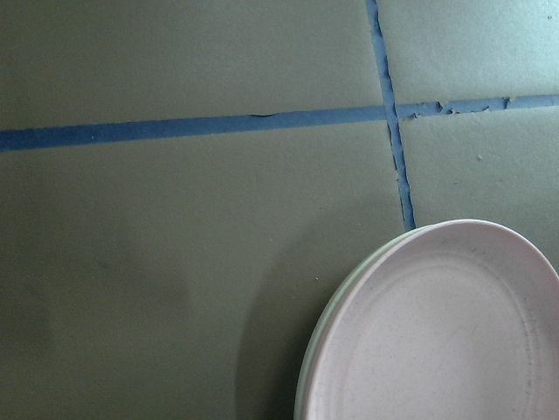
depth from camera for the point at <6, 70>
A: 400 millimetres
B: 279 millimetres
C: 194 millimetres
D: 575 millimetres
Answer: C
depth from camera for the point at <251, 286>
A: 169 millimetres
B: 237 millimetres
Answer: B
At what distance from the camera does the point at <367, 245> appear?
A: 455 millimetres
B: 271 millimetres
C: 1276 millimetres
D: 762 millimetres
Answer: B
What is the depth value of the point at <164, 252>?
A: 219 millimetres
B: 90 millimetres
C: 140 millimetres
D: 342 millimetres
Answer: A
